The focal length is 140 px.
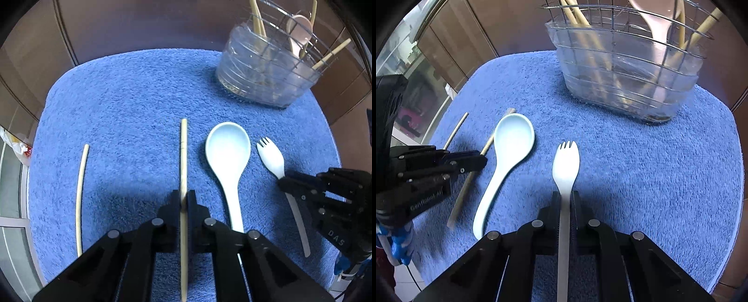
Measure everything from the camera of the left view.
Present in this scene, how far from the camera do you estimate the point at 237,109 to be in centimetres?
16.3

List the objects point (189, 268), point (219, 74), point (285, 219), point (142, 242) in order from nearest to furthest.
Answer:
point (142, 242) → point (189, 268) → point (285, 219) → point (219, 74)

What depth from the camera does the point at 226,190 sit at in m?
0.122

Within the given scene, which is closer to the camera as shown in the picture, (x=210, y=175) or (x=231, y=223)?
(x=231, y=223)

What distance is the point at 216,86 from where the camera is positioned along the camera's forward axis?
172mm

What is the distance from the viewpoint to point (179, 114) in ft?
0.495

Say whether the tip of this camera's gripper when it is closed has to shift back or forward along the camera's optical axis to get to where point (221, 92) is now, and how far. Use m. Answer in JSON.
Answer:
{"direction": "forward", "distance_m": 0.039}

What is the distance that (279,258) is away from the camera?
0.141ft

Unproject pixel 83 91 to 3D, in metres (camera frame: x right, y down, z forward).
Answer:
(-0.143, -0.092, 0.149)

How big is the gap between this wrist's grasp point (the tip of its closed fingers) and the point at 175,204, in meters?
0.033

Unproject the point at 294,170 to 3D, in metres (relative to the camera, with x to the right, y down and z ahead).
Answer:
(0.146, 0.019, 0.148)

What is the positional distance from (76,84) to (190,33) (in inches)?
7.83

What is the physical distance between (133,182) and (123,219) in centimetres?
3.6

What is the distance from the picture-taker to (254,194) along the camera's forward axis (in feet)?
0.432

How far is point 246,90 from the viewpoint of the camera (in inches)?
5.97

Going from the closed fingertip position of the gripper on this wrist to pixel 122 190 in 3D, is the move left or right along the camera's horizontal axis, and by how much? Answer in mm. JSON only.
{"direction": "left", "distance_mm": 57}

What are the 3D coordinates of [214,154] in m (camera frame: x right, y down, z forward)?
(0.026, -0.002, 0.122)

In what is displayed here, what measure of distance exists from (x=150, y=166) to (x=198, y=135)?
58 millimetres

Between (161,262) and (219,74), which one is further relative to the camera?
(219,74)

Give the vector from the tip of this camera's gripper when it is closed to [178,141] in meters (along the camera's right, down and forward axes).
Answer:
(-0.006, -0.049, 0.010)

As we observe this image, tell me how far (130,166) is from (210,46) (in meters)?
0.242

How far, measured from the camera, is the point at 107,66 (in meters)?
0.167

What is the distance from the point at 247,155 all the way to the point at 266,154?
34mm

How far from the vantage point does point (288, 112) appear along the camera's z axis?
0.593 feet

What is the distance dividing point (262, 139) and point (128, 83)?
0.182 metres

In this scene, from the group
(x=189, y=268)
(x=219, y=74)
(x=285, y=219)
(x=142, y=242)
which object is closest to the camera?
(x=142, y=242)

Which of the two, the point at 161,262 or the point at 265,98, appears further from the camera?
the point at 265,98
